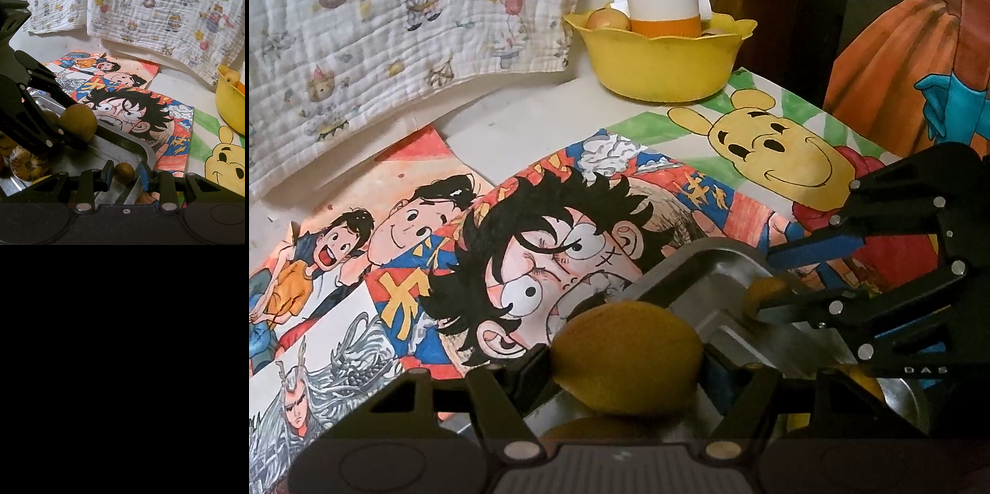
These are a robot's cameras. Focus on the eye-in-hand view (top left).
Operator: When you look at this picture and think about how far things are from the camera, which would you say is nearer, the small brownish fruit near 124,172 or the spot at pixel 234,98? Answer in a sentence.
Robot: The small brownish fruit near 124,172 is in front.
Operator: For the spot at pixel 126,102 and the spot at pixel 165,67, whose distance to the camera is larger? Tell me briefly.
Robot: The spot at pixel 165,67, by depth.
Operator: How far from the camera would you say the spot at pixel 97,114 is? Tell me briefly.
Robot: About 0.270 m from the camera.
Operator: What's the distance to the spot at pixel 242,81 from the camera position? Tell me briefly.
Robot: 0.230 m.
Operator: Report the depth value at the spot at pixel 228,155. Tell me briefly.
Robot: 0.215 m or so.
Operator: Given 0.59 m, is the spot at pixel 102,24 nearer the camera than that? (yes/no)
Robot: Yes
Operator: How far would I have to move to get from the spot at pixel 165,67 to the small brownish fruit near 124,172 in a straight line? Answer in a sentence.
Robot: The distance is about 0.389 m.
